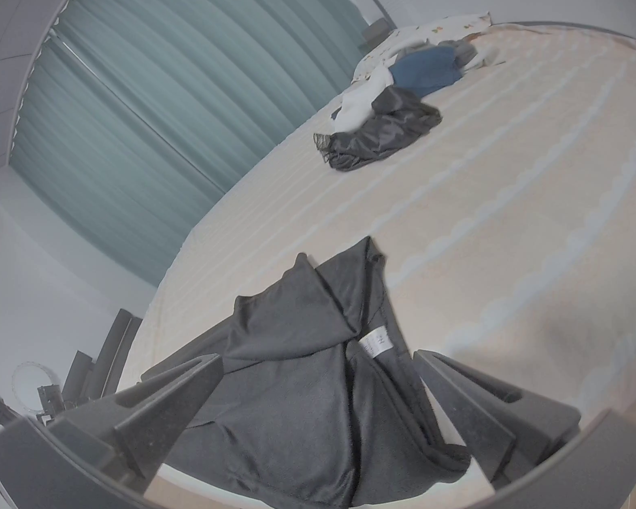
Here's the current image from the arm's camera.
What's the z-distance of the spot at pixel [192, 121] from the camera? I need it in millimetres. approx. 1283 millimetres
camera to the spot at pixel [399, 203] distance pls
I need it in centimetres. approx. 23.6 centimetres
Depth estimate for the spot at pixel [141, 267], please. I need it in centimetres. approx. 196.6 centimetres
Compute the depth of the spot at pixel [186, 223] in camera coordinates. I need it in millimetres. approx. 1783 millimetres
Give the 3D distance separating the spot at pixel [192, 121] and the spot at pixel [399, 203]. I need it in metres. approx. 1.772 metres
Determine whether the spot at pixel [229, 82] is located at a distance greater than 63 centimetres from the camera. yep
